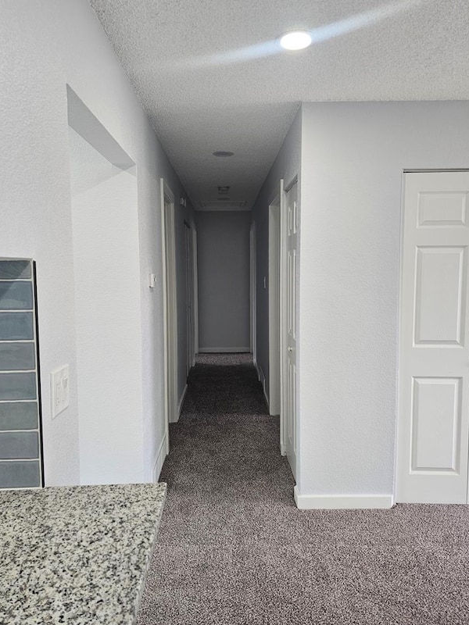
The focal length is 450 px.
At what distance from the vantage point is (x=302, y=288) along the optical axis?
2.62 m

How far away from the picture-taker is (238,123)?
2.92 meters

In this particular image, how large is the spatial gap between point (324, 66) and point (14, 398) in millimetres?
1926

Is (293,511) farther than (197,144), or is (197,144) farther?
(197,144)

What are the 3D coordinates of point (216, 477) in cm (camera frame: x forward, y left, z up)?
(310, 13, -114)

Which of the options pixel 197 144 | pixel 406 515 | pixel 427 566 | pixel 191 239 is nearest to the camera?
pixel 427 566

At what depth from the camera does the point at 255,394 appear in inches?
203

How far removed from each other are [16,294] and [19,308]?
35mm

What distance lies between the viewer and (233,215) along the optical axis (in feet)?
24.9

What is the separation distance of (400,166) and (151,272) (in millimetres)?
1629

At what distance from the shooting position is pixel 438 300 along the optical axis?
2.67 meters

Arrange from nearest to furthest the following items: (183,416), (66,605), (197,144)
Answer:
1. (66,605)
2. (197,144)
3. (183,416)

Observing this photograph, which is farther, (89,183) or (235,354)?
(235,354)

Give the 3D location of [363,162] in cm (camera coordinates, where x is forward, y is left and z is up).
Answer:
(255, -74, 86)

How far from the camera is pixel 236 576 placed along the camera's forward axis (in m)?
2.09

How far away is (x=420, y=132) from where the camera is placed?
255 centimetres

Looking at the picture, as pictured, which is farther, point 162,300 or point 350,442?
point 162,300

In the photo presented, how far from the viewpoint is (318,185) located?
2.56 m

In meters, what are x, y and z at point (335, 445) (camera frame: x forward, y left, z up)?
(2.70, -0.61, -0.80)

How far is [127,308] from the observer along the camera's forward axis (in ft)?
8.08

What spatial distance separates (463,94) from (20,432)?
106 inches

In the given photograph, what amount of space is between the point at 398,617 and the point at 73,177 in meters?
2.56

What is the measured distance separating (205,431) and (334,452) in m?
1.55
